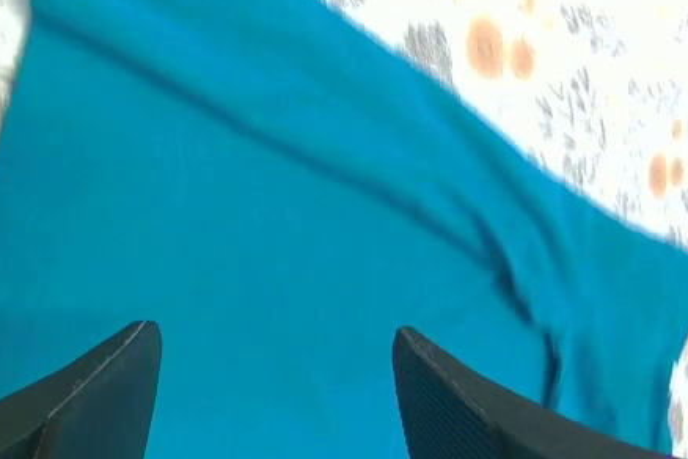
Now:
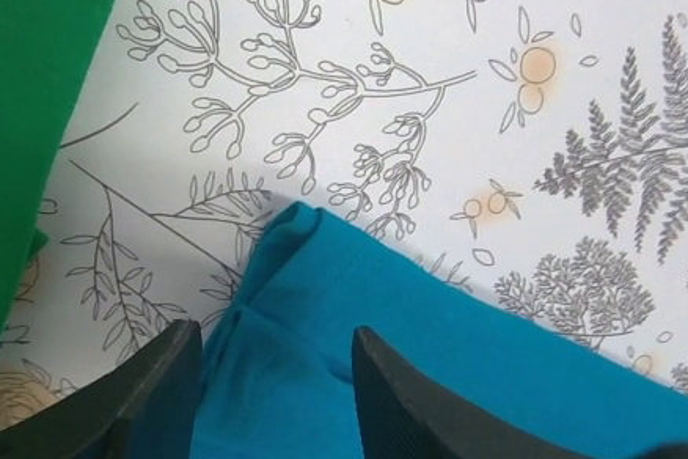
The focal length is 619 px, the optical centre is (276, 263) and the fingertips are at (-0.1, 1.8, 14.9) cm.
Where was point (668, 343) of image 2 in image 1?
[386, 22]
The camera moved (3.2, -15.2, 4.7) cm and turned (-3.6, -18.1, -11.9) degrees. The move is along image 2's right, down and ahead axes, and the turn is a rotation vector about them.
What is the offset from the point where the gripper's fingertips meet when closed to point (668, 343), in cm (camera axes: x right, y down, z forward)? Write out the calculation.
Match in image 1: (386, 22)
Lens distortion: small
Without the rotation = (386, 22) rotated by (3.6, 18.1, 11.9) degrees = (676, -5)
Shift in y = -5 - 343 = -348 px
Pixels from centre = -5 - 263 = -268 px
Depth = (focal length * move down - pixels from centre * move ahead) / shift = (619 * (-15.2) - (-268) * 4.7) / (-348) = (-9408.8 - (-1259.6)) / (-348) = -8149.2 / (-348) = 23.4 cm
Right of the camera ~ 15.0 cm
Down from the camera ~ 3.1 cm
Offset = (right, down, depth) - fingertips = (15.0, 3.1, 23.4) - (-0.1, 1.8, 14.9) = (15.1, 1.3, 8.5) cm
Is that point where the fingertips would close? no
